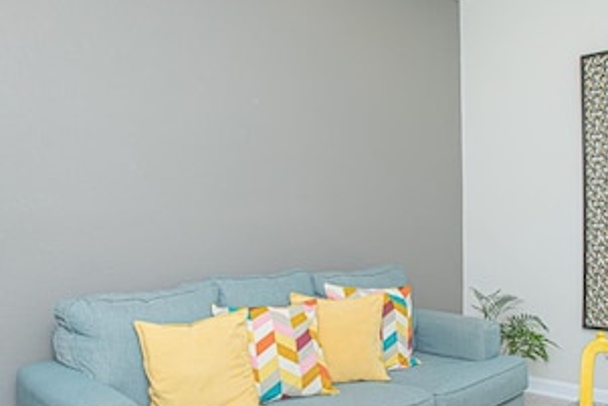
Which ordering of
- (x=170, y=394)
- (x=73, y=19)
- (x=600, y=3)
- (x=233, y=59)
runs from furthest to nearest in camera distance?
(x=600, y=3) > (x=233, y=59) > (x=73, y=19) > (x=170, y=394)

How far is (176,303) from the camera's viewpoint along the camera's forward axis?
250 cm

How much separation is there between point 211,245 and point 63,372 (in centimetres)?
98

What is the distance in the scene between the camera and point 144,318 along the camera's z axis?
2367 millimetres

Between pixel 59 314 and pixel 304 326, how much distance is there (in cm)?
93

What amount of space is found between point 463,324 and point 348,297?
641 millimetres

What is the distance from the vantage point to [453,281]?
4.28 metres

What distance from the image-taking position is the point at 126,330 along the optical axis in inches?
90.1

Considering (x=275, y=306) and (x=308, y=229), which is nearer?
(x=275, y=306)

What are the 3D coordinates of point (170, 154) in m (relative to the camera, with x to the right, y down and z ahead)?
(-0.59, -0.21, 2.88)

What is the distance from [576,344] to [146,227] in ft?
8.95

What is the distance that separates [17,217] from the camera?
2.45 m

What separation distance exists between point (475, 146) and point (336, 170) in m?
1.29

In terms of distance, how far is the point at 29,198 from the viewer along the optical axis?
2484 mm

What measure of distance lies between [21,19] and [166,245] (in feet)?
3.43

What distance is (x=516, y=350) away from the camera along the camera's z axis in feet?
12.7

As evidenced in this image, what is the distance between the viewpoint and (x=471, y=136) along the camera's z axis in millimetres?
4353

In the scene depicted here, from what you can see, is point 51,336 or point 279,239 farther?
point 279,239

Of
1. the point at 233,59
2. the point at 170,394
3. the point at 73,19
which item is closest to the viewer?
the point at 170,394

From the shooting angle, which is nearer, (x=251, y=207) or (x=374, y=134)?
(x=251, y=207)

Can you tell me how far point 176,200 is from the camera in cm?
289

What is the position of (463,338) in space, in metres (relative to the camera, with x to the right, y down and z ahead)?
(0.80, 0.67, 2.98)

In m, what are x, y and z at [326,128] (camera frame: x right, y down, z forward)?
(0.14, -0.41, 3.52)
